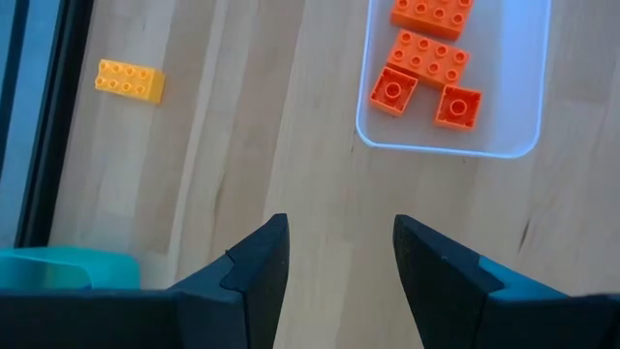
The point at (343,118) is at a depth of 30.4 cm.
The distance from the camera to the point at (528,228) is 27.5 cm.
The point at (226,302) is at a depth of 5.4 cm.
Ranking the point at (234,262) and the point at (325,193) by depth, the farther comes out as the point at (325,193).
